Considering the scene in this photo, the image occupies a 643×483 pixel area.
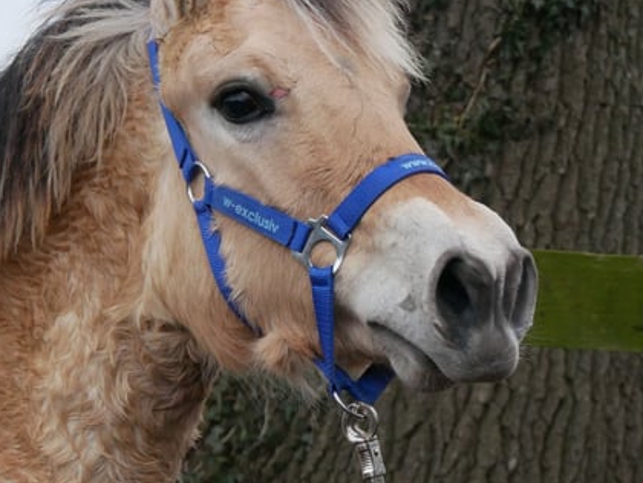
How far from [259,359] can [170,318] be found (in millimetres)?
228

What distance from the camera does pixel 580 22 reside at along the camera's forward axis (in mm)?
3952

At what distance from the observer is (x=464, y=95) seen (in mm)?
3950

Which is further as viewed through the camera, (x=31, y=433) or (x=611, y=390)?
(x=611, y=390)

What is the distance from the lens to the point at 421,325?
217cm

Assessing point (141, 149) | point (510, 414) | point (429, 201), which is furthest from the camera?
point (510, 414)

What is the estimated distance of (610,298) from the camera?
3.36 meters

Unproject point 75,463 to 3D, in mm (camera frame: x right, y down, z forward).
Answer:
(-527, 477, 2536)

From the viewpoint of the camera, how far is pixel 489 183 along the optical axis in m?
3.93

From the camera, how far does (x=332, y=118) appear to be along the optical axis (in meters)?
2.41

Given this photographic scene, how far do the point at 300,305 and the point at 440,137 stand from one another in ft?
5.29

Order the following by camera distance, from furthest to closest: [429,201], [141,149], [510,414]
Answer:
[510,414] > [141,149] > [429,201]

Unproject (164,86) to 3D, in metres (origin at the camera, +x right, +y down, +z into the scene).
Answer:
(-0.35, -0.34, 2.62)

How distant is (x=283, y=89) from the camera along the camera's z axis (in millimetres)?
2434

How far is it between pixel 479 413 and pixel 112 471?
163cm

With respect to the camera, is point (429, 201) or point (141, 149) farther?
point (141, 149)

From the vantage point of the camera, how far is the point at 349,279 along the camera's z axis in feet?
7.58

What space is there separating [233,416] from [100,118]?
1605 millimetres

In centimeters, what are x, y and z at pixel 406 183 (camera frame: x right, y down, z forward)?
(17, -11, 231)

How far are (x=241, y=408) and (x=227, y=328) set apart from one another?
155 cm

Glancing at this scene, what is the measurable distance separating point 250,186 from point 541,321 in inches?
47.3

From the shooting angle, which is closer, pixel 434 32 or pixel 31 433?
pixel 31 433

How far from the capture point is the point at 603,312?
132 inches
